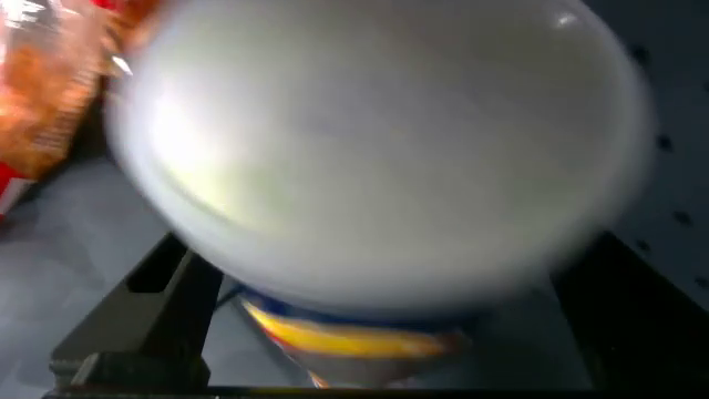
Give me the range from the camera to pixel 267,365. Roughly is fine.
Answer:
0.22 meters
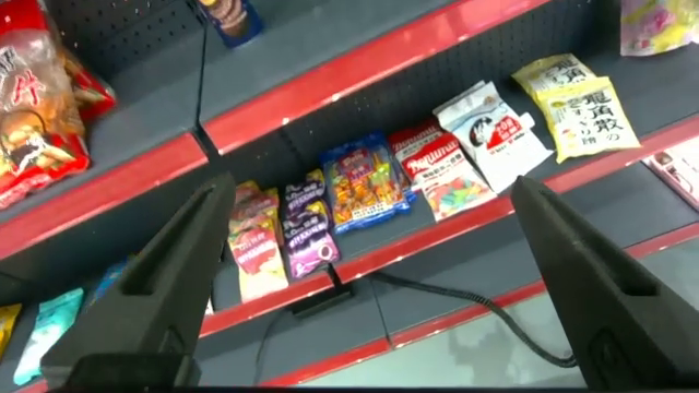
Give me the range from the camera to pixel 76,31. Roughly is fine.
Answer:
0.60 meters
